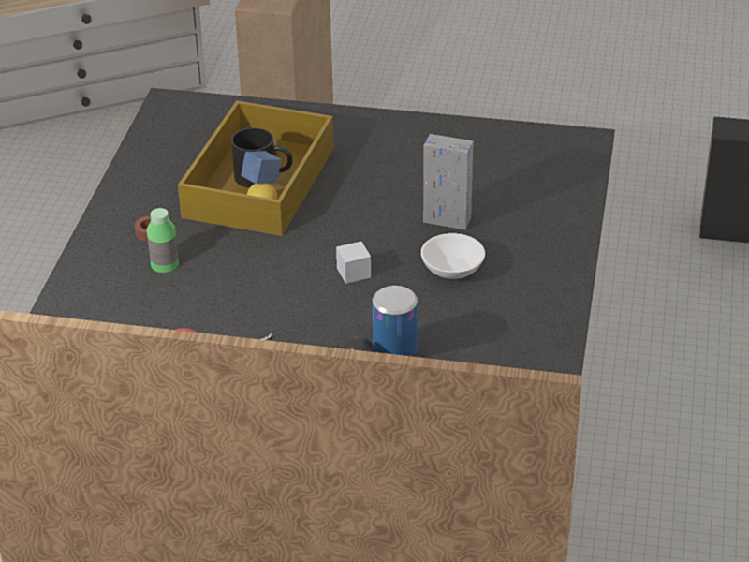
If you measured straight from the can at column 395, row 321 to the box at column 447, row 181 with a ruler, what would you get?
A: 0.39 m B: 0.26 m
A
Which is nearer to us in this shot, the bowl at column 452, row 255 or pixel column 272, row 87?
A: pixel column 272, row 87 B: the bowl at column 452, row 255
B
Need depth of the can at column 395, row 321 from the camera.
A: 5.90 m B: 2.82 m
B
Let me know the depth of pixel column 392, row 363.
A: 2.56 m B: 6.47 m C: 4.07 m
A
